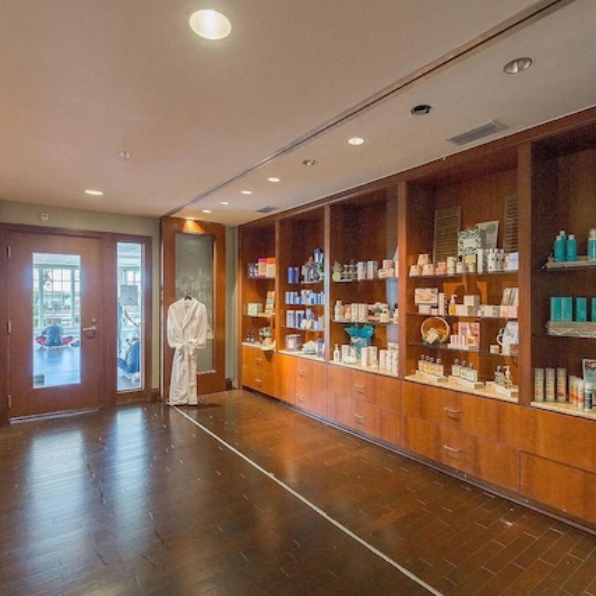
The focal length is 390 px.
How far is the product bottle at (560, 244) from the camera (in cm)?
275.8
